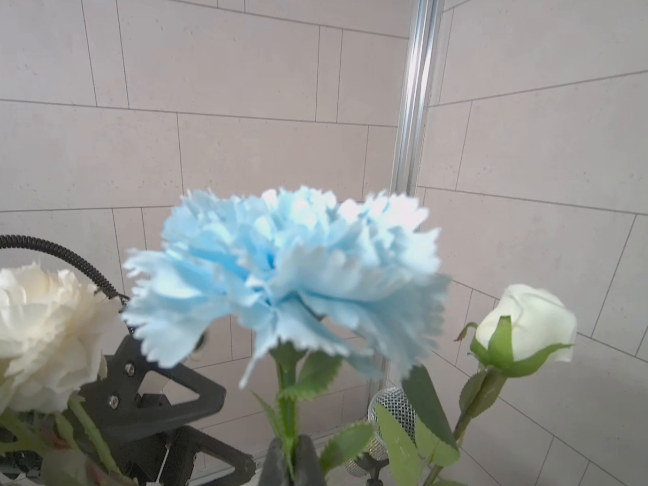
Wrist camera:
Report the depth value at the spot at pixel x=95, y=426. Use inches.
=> That's 6.4 inches.
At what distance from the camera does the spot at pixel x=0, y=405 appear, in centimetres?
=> It's 11.7 centimetres away.
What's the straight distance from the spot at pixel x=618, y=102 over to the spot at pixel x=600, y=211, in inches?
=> It comes to 3.9 inches.
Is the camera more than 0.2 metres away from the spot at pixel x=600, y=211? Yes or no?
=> yes
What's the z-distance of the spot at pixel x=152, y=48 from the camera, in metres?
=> Roughly 0.409 metres.
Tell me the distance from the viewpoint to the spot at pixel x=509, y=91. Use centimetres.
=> 44.3 centimetres from the camera.
